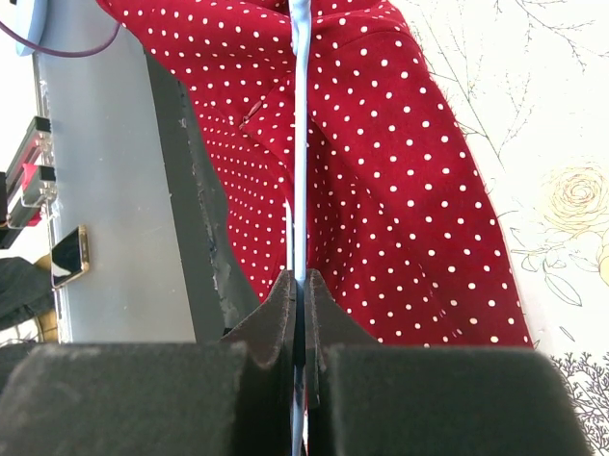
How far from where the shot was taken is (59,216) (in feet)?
2.316

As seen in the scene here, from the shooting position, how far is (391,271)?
0.766 feet

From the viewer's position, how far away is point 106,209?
56.3 cm

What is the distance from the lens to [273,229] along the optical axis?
30.4 cm

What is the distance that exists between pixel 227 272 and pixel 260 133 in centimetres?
15.5

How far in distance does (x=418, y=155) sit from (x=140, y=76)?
0.440m

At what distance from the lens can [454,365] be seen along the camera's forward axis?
3.3cm

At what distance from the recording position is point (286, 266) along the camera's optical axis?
0.987 feet

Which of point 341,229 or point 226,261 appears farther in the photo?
point 226,261

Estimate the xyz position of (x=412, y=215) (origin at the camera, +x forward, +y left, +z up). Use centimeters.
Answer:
(20.0, -5.7, 0.7)

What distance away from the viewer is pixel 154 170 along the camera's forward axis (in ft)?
1.531

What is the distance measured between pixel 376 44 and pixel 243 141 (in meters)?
0.139

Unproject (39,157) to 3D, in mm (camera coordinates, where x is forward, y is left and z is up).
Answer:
(763, 537, 144)

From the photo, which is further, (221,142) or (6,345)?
(6,345)

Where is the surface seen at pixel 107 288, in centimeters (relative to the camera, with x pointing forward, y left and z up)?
(55.4, 29.0, -8.9)

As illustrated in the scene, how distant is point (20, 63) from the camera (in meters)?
0.909

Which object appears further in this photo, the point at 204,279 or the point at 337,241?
the point at 204,279

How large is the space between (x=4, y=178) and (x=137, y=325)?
26.86 inches

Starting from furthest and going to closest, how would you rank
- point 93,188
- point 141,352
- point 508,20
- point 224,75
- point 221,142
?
point 93,188 → point 221,142 → point 224,75 → point 508,20 → point 141,352

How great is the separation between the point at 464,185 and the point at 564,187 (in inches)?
2.03

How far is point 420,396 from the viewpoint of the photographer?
31 mm

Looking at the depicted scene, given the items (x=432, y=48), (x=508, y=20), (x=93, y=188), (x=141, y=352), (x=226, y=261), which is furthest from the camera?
(x=93, y=188)

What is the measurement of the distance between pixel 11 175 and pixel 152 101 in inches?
23.78
